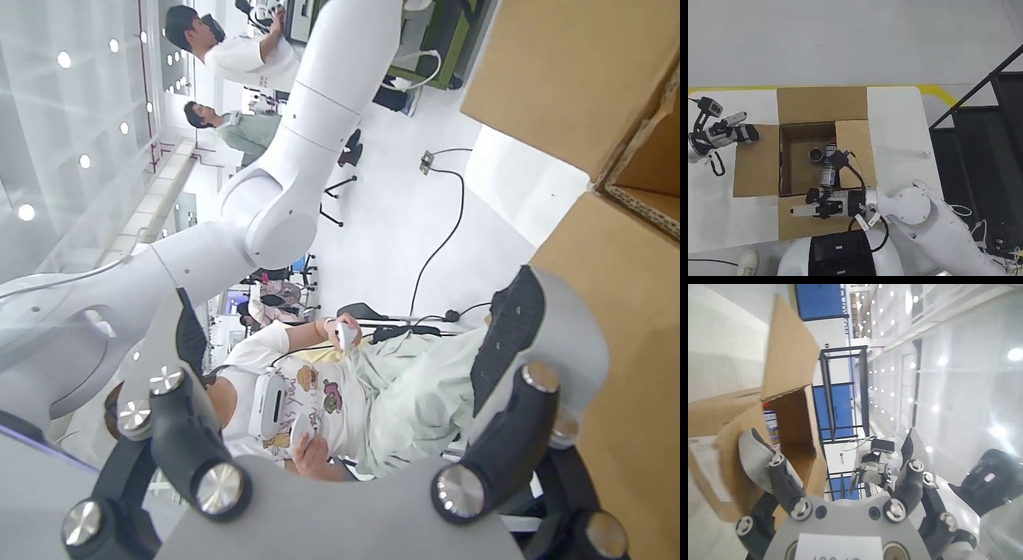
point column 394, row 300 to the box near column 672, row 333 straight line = 205 centimetres
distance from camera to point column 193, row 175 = 539 centimetres
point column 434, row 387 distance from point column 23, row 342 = 62 centimetres
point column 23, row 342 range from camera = 27 centimetres
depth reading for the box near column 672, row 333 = 13 centimetres
